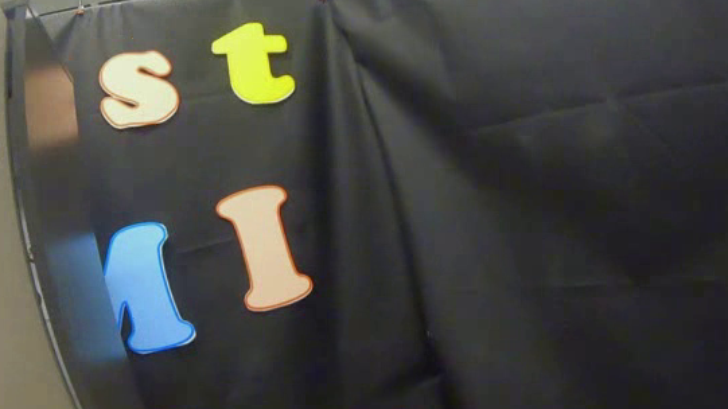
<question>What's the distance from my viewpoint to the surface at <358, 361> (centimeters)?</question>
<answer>99.2 cm</answer>
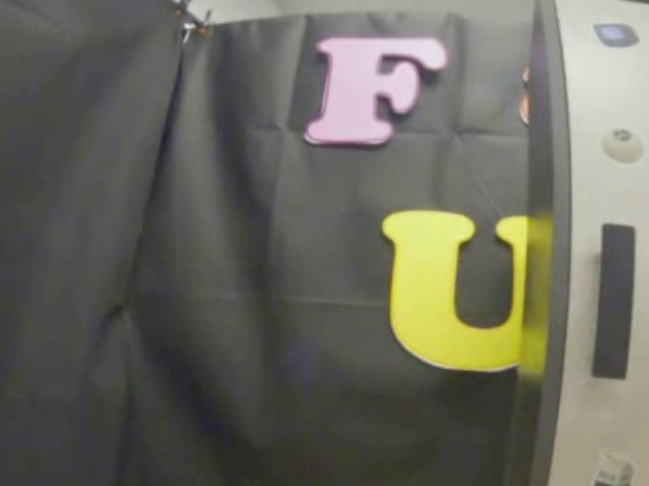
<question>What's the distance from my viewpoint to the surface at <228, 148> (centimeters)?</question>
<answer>125.8 cm</answer>
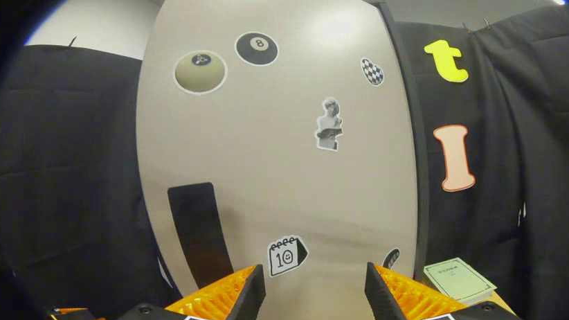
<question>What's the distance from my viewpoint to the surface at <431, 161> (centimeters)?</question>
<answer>74.6 cm</answer>
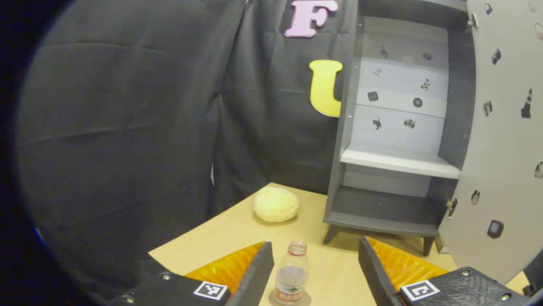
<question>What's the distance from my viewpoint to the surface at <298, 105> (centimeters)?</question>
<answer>97.5 cm</answer>
